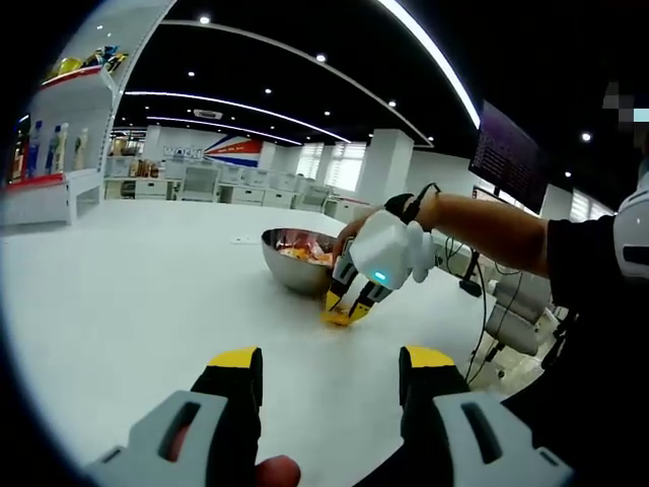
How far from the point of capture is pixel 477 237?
25.2 cm

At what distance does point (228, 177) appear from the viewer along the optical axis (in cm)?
213.6

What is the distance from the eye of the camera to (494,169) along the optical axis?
69.6 cm

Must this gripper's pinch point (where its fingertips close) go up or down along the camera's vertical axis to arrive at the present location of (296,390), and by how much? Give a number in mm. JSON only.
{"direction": "down", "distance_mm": 102}

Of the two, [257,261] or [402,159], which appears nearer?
[257,261]

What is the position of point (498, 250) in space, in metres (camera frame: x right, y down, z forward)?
(0.244, 0.004, 0.243)

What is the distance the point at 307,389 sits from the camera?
0.20 m

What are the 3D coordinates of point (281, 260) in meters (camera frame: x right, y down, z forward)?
(-0.077, 0.020, 0.324)

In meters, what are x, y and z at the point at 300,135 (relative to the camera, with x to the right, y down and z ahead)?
(-0.963, -3.526, 6.044)

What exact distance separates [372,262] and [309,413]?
0.17 meters

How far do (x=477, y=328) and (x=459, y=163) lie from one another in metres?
5.08

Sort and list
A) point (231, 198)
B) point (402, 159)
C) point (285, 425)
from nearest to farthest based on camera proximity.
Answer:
point (285, 425), point (231, 198), point (402, 159)

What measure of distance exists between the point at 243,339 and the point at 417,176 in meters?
5.57

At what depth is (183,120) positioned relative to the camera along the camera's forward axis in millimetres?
4645

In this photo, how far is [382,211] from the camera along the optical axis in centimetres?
23.1

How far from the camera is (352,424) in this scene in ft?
0.52

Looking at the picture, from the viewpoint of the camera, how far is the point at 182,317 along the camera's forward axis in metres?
0.23

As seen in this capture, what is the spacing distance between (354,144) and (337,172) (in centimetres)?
97.4

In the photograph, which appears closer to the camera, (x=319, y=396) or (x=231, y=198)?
(x=319, y=396)

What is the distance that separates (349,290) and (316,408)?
0.980 feet

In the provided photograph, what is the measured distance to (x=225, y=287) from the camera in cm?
34.1

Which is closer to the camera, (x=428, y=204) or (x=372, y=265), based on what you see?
(x=372, y=265)

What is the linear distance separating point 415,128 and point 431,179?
1411mm

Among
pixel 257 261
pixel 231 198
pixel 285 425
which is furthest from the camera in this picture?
pixel 231 198

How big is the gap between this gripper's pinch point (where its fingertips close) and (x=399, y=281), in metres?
0.11

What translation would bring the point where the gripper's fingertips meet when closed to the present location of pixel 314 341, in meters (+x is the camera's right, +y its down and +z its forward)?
(-0.020, 0.080, 0.153)

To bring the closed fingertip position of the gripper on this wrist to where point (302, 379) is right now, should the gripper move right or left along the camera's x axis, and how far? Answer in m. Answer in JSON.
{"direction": "left", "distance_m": 0.030}
